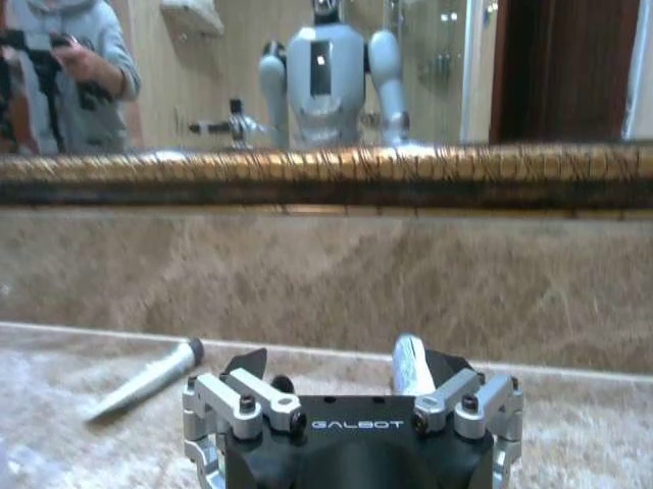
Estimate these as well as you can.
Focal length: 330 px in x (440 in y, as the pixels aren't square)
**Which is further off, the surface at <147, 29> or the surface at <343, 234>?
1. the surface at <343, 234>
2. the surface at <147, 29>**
2

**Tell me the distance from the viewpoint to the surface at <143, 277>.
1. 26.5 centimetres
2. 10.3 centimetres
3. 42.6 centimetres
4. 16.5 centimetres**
3

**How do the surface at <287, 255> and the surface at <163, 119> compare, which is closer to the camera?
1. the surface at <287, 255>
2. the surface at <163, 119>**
1

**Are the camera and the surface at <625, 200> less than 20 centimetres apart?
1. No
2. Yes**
1

